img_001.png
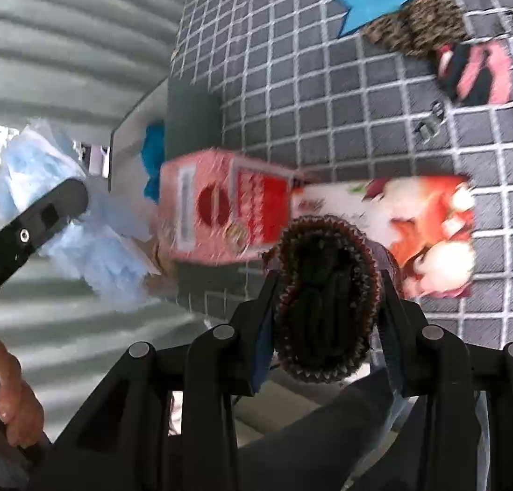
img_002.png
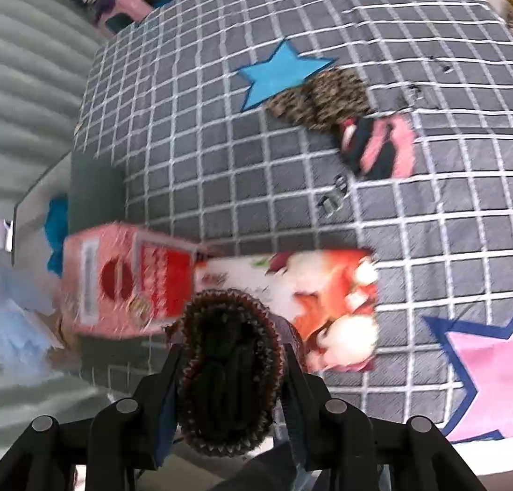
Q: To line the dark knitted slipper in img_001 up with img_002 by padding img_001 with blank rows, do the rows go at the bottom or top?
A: Top
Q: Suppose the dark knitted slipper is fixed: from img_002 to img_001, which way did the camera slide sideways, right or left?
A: Left
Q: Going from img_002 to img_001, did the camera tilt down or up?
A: Down
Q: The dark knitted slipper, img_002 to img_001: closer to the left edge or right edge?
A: Right edge
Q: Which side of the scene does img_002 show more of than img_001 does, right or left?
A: Right
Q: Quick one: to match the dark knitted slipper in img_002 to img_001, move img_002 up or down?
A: Up
